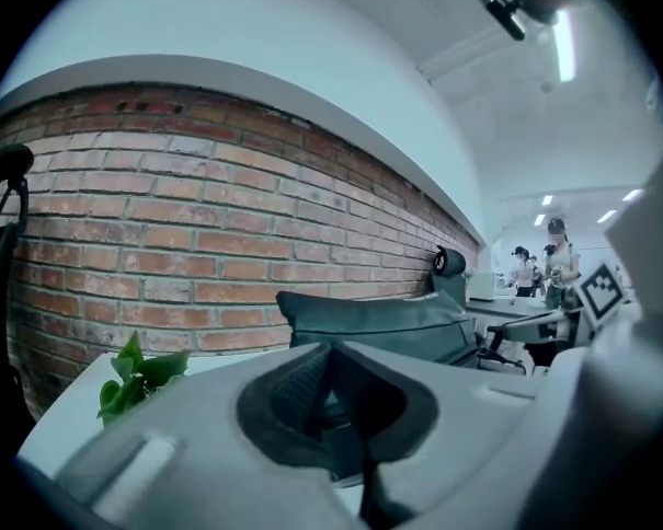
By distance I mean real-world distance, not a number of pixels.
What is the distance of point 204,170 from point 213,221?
13.2 cm

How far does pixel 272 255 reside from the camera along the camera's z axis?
0.407 m

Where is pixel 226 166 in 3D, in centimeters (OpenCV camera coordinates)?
(-25.8, -24.1, 33.1)

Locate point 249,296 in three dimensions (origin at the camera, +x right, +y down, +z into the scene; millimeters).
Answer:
(-199, 76, 374)

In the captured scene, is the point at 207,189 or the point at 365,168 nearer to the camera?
the point at 207,189

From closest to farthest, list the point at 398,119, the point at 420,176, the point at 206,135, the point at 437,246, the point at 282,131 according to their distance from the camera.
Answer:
the point at 206,135 → the point at 282,131 → the point at 398,119 → the point at 420,176 → the point at 437,246

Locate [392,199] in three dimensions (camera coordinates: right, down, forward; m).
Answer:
(0.274, -0.292, 0.686)

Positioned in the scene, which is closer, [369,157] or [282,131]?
[282,131]

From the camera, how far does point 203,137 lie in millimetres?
287

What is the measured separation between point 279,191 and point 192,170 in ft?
0.743

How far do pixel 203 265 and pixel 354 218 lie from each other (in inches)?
18.48

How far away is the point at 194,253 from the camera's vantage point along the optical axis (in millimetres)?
304

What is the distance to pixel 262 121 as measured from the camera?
36.5 cm

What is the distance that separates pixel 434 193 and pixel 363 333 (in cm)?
92.3

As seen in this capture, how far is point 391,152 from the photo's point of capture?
520 mm

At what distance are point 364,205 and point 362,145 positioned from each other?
21.8 cm

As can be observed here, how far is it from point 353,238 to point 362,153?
13.91 inches

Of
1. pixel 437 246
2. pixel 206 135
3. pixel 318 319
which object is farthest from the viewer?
pixel 437 246

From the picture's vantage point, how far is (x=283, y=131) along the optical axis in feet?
1.321

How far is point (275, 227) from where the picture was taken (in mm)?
410

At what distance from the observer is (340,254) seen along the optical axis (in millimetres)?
527

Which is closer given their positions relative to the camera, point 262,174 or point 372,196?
point 262,174

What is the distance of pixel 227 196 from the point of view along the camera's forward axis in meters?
0.339
